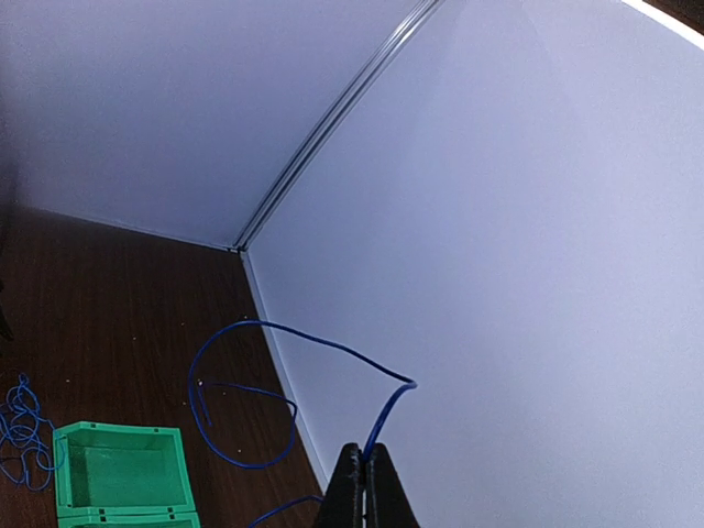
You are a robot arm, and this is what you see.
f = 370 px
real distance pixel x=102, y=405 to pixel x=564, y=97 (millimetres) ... 832
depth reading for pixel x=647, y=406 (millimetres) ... 323
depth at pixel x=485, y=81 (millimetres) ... 556
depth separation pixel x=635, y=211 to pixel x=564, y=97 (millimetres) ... 82
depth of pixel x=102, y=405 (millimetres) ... 447
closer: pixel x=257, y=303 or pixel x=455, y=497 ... pixel x=455, y=497
